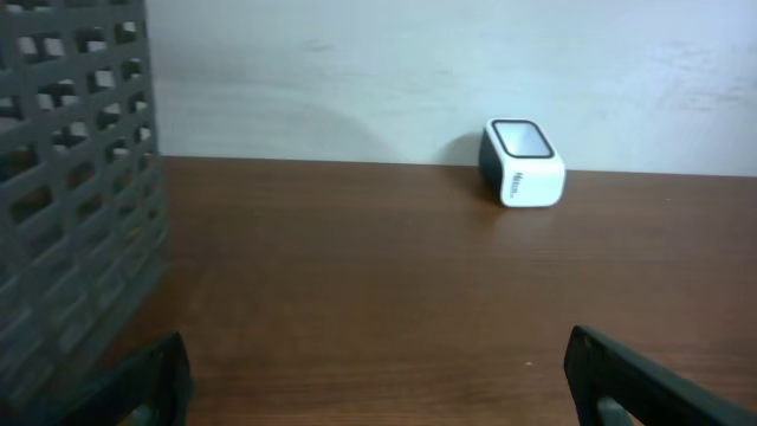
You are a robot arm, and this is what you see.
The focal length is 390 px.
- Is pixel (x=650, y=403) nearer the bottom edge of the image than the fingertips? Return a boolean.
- True
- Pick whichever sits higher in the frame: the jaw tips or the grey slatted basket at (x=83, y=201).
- The grey slatted basket at (x=83, y=201)
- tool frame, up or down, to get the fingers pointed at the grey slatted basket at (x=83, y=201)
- Down
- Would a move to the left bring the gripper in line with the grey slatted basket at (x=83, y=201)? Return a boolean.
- True
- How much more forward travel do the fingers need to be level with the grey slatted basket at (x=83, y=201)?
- 13.6 cm
